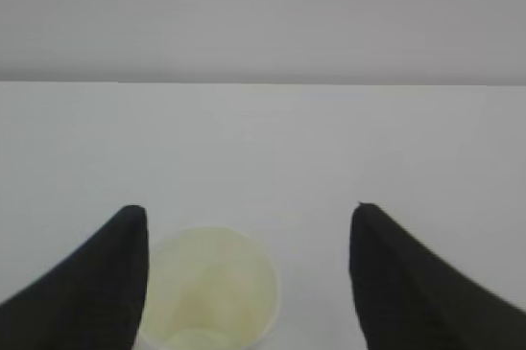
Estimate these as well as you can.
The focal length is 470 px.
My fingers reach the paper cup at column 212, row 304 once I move two centimetres left, twelve centimetres down and eleven centimetres forward.
